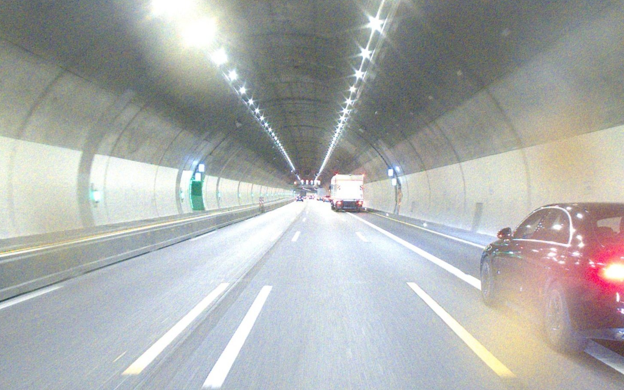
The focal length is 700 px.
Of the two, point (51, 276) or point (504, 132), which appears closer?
point (51, 276)

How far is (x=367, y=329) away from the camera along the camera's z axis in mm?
7923

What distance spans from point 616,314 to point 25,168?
21.8m

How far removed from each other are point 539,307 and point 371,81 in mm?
28096

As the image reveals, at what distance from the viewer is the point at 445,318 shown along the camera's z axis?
346 inches

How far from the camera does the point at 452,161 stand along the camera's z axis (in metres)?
34.1

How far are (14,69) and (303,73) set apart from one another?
2109cm

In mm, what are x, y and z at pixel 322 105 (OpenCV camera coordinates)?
(779, -6328, 51734)

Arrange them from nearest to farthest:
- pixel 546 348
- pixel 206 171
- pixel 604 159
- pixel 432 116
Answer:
pixel 546 348 < pixel 604 159 < pixel 432 116 < pixel 206 171

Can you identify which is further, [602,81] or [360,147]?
[360,147]

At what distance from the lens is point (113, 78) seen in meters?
26.7

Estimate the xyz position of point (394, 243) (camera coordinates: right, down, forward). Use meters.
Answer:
(2.80, 1.57, 23.39)

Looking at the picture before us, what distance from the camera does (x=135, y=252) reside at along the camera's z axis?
17.5m

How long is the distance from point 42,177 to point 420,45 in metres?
14.2

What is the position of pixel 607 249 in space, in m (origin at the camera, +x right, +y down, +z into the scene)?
(2.66, 0.47, 6.17)

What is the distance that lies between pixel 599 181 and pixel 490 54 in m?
5.11

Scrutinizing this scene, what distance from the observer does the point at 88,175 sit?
30.1m

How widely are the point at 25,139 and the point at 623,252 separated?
2126cm

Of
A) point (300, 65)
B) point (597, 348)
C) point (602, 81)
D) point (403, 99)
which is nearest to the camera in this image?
point (597, 348)

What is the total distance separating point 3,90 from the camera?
20.3 metres

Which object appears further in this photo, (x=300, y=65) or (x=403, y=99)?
(x=300, y=65)

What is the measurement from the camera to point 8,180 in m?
22.5

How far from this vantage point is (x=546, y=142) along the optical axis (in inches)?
793
